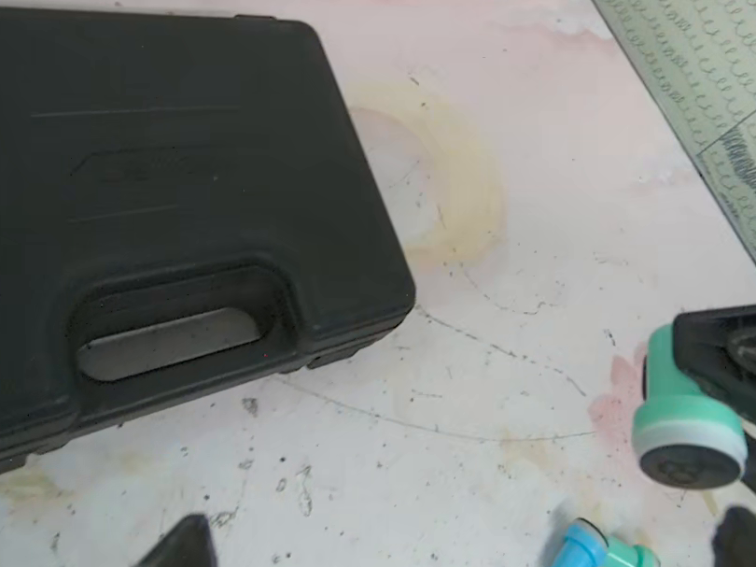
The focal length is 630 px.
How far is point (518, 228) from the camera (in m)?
0.495
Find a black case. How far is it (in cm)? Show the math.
Pixel: (71, 177)
Opposite edges: (95, 13), (122, 420)
Apparent span = √((122 − 95)² + (420 − 13)²) = 408 px
True span ≈ 18.3 cm
Distance = focal length × true span / apparent span = 630 × 18.3 / 408 = 28.3 cm
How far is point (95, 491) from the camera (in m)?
0.277
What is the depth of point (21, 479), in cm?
26.6
